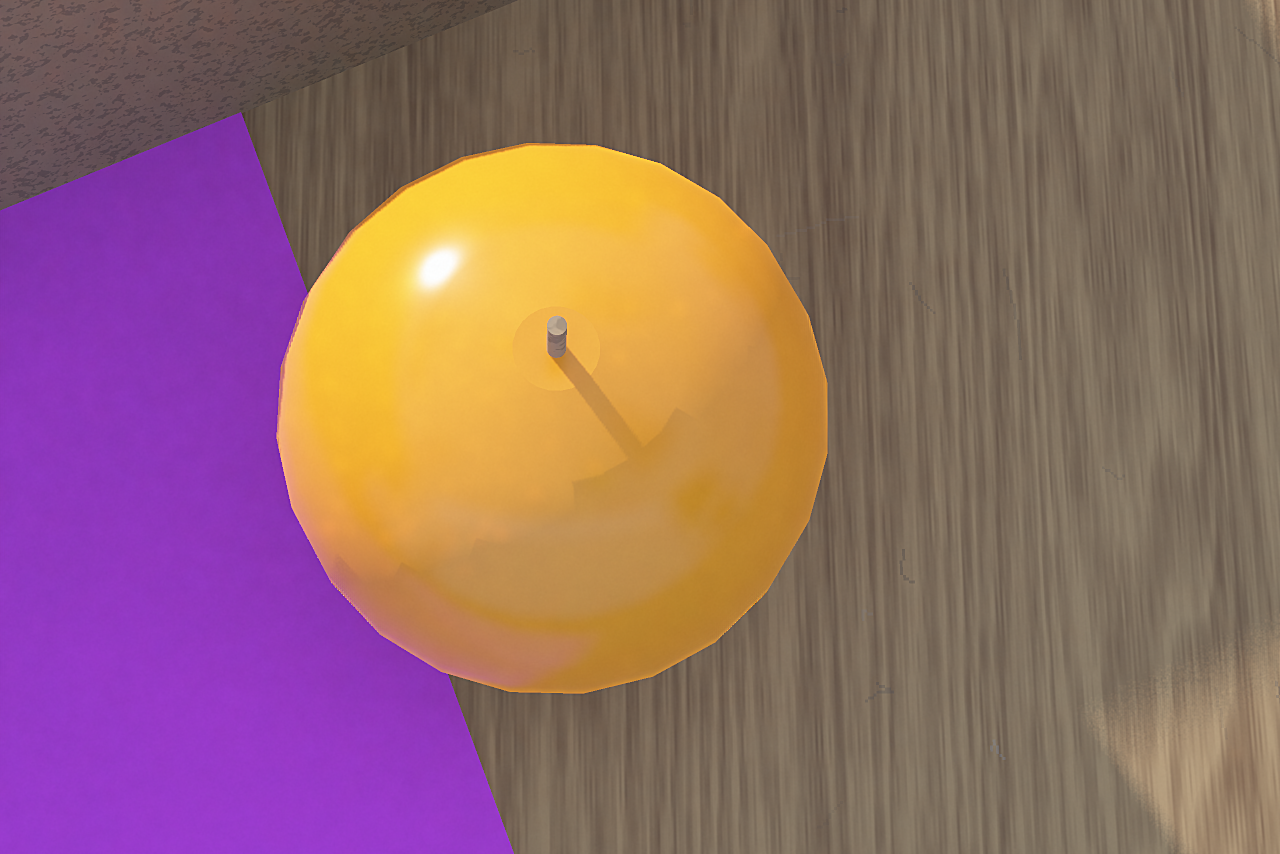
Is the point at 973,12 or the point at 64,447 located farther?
the point at 973,12

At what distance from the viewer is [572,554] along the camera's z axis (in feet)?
0.942

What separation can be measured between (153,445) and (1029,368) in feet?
0.462

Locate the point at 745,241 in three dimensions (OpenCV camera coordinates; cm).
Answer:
(1.4, -2.5, 30.6)

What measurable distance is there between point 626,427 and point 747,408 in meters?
0.018

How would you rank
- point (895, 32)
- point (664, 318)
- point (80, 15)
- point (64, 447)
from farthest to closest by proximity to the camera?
1. point (895, 32)
2. point (64, 447)
3. point (80, 15)
4. point (664, 318)

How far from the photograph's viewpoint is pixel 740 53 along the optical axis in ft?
1.233

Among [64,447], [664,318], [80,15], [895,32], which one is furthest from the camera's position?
[895,32]

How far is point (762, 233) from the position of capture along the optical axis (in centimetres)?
36.8

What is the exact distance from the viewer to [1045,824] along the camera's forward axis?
34.7cm

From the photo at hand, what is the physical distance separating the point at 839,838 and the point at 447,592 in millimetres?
87

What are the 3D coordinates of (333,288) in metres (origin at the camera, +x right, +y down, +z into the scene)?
(-0.041, -0.019, 0.302)

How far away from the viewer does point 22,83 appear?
326 mm

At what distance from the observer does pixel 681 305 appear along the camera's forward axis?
0.956 ft

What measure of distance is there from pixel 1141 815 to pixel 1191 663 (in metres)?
0.025

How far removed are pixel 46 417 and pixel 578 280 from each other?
0.109 metres

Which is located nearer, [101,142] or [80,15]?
[80,15]

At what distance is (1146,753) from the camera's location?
1.148 feet

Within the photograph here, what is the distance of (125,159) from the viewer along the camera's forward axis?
366 millimetres

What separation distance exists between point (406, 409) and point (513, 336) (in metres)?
0.017

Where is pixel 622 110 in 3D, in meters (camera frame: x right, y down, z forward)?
(-0.003, -0.052, 0.372)

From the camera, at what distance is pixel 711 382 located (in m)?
0.291
